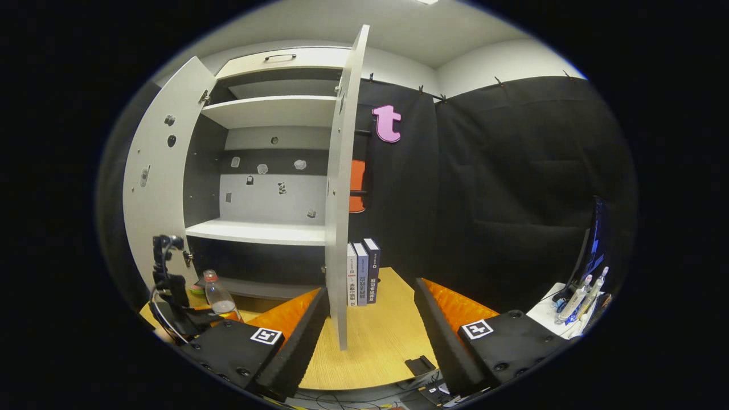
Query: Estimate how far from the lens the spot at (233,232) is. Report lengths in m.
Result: It's about 0.441 m away.
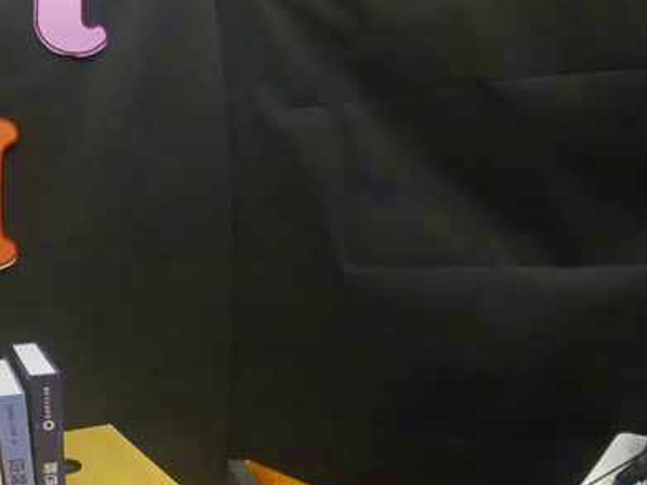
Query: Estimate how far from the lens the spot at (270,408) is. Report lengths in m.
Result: It's about 1.102 m away.
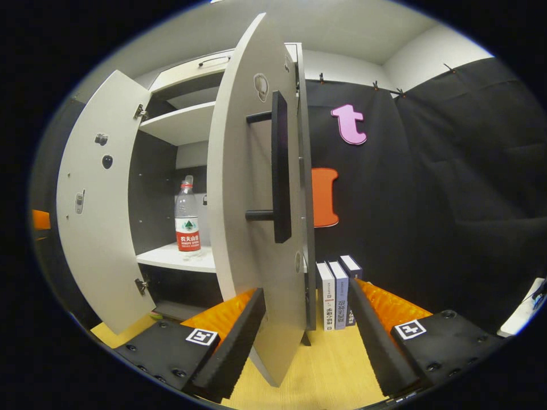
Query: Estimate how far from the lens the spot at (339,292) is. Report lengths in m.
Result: It's about 0.460 m away.
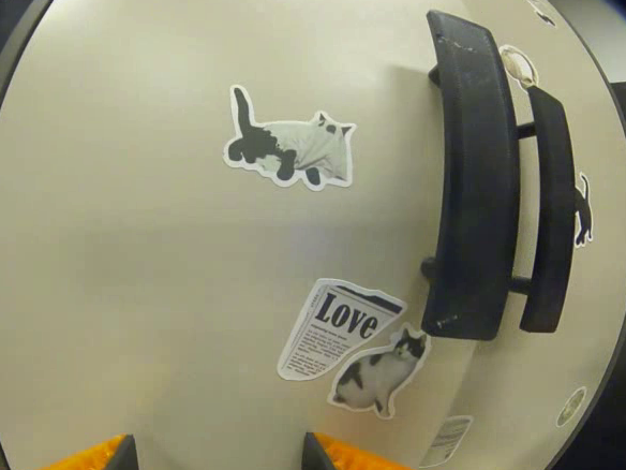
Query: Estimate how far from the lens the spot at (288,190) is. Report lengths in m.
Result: It's about 0.129 m away.
